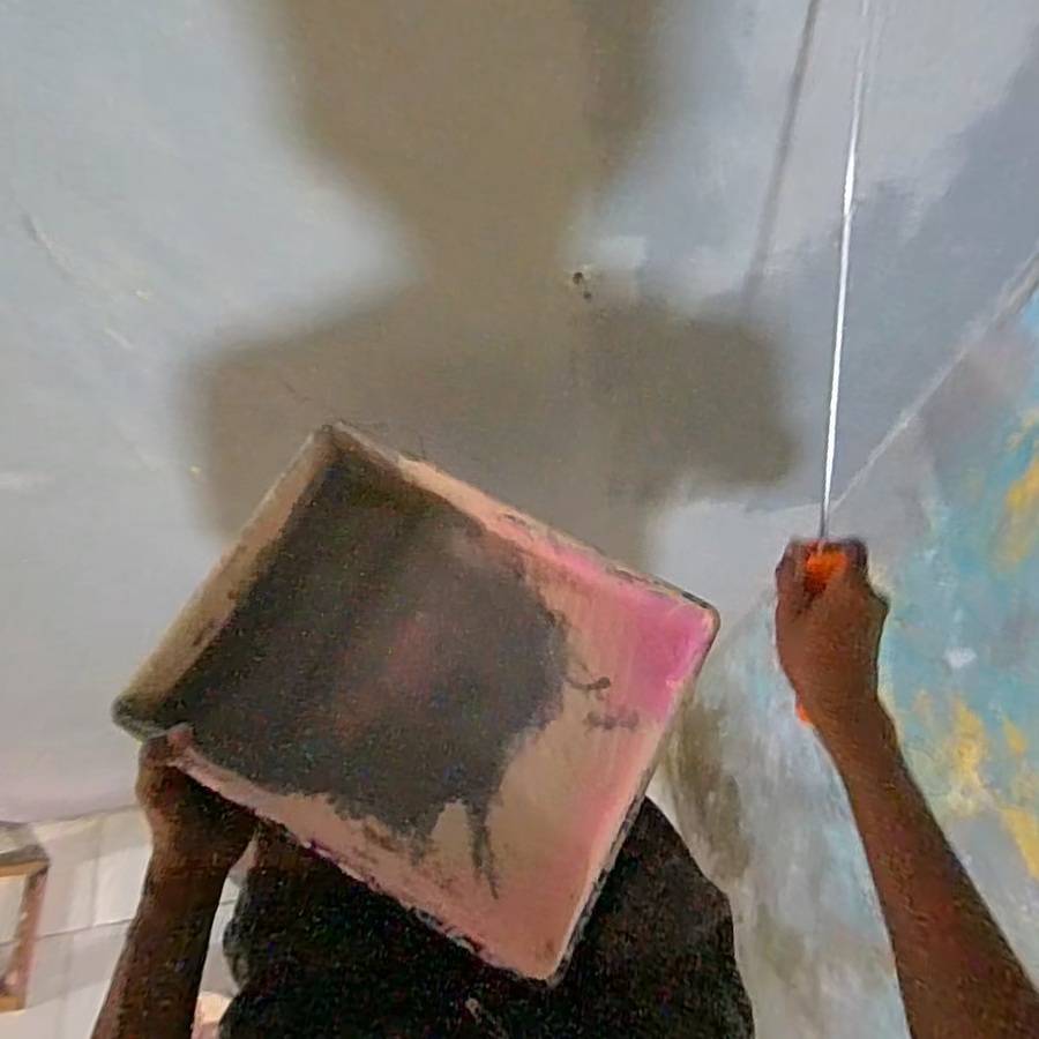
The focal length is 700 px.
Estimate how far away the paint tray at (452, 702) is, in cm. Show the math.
Edge pixels: (191, 597), (633, 818)
True size ≈ 37.8 cm
Apparent size = sqrt((633 - 191)^2 + (818 - 597)^2) = 494 px
Depth = focal length * true size / apparent size = 700 * 37.8 / 494 = 53.6 cm
